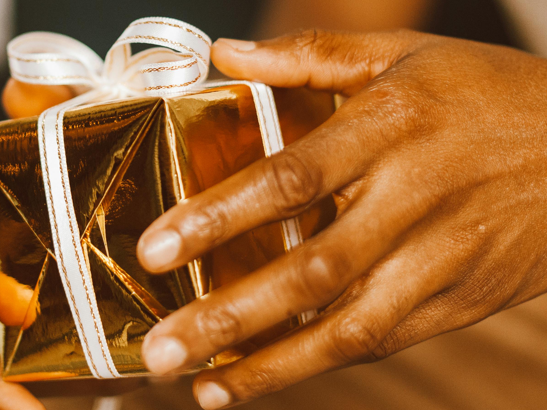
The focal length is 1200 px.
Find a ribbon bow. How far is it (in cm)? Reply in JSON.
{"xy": [118, 63], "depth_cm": 40.0}
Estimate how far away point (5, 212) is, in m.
0.380
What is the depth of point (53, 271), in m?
0.372
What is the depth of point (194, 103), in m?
0.361
